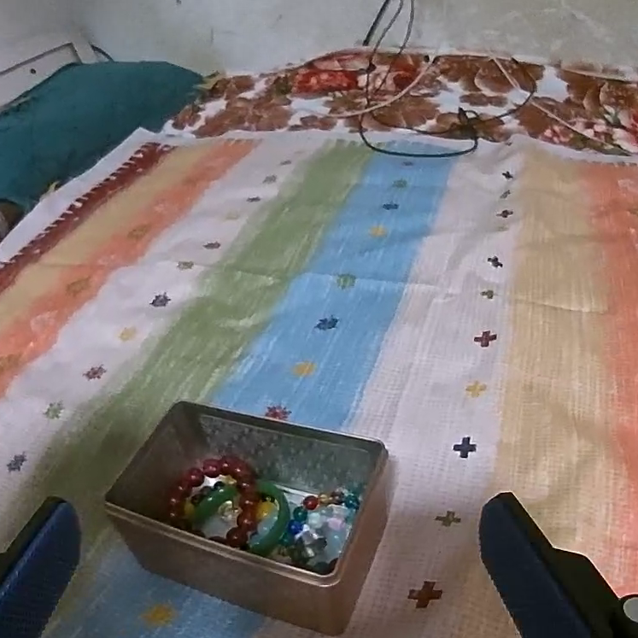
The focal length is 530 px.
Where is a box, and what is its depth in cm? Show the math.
Pixel: (291, 455)
Edge pixels: (217, 597), (274, 420)
Span in pixels = √((274 − 217)² + (597 − 420)²) = 186 px
Real span ≈ 11.0 cm
Depth = focal length × real span ÷ span in pixels = 530 × 11.0 ÷ 186 = 31.3 cm
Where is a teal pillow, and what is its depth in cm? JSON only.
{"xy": [64, 124], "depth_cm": 87.6}
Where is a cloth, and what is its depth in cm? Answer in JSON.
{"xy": [547, 324], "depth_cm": 41.5}
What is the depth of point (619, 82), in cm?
73.6
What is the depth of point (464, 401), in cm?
37.3
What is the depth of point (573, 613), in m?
0.07
